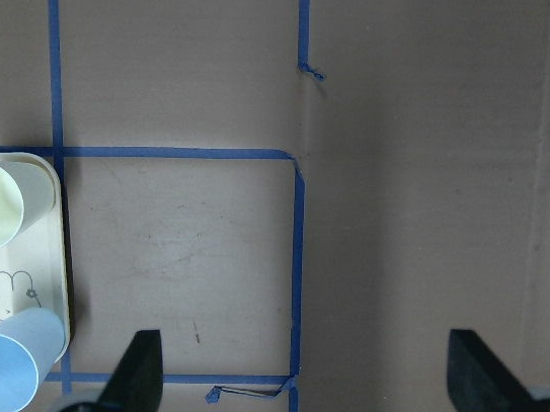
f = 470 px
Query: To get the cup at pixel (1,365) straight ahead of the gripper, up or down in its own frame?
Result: It's down.
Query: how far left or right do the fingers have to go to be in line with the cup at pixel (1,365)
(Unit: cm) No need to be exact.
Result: Estimate: 28 cm left.
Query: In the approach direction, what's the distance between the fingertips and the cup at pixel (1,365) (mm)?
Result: Roughly 277 mm ahead of the tips.
